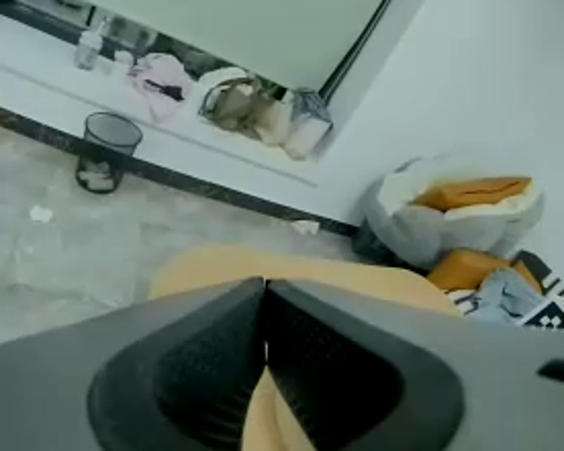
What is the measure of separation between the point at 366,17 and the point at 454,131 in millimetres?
856

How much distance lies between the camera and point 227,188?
4.909ft

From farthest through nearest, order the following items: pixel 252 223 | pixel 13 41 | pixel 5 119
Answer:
pixel 252 223
pixel 5 119
pixel 13 41

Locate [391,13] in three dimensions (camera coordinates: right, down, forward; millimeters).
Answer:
(565, -997, 1227)

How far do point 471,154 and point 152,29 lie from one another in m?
1.981

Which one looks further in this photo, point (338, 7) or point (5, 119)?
point (338, 7)

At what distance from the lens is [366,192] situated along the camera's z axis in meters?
1.783

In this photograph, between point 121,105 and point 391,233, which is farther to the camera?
point 391,233

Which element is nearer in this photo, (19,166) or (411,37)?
(19,166)

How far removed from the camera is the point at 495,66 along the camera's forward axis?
1411 mm

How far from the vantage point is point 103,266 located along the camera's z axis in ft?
3.078

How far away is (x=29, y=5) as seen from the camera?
0.829 m

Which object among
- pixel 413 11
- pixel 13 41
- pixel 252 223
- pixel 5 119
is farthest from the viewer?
pixel 252 223

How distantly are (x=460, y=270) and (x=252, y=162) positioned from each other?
103.4cm

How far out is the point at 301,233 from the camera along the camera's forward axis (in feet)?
5.739

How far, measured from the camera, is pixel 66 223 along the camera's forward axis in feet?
3.099

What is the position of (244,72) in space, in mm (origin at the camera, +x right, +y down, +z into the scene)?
(-169, -691, 1274)

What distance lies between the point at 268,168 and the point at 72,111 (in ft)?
3.018

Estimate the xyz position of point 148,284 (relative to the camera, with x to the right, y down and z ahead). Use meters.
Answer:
(-0.434, 0.211, 0.999)

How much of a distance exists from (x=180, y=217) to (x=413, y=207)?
1.033 metres

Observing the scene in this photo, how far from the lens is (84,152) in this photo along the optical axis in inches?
41.80

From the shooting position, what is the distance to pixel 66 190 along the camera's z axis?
1.027 meters

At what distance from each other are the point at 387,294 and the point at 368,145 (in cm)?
91.8
